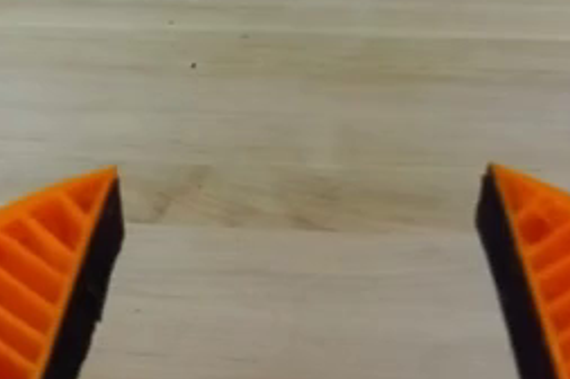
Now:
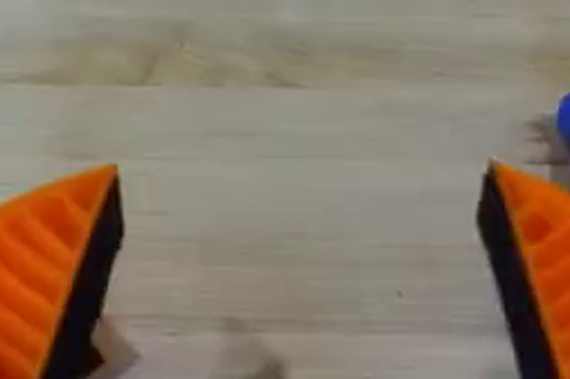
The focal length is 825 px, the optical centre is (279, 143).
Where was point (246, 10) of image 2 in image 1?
[273, 158]
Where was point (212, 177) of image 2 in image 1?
[225, 317]
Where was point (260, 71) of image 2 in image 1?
[285, 213]
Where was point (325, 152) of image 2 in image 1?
[359, 296]
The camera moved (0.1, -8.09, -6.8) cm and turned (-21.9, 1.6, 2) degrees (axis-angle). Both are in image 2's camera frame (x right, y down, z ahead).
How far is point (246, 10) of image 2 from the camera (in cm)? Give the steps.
In image 1: (273, 158)
Lens distortion: small
Corrected for the turn = (273, 158) rotated by (21.9, -1.6, -2) degrees = (243, -171)
Disparity in y = -171 - 10 = -181 px
Pixels from centre = -171 - 143 = -314 px
Depth = (focal length * move down - pixels from centre * move ahead) / disparity = (825 * (-8.09) - (-314) * (-6.8)) / (-181) = (-6674.25 - 2135.2) / (-181) = -8809.45 / (-181) = 48.7 cm
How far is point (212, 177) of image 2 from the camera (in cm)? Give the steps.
In image 1: (225, 317)
Lens distortion: small
Corrected for the turn = (225, 317) rotated by (21.9, -1.6, -2) degrees = (203, 0)
Disparity in y = 0 - 177 = -177 px
Pixels from centre = 0 - 143 = -143 px
Depth = (focal length * move down - pixels from centre * move ahead) / disparity = (825 * (-8.09) - (-143) * (-6.8)) / (-177) = (-6674.25 - 972.4) / (-177) = -7646.65 / (-177) = 43.2 cm
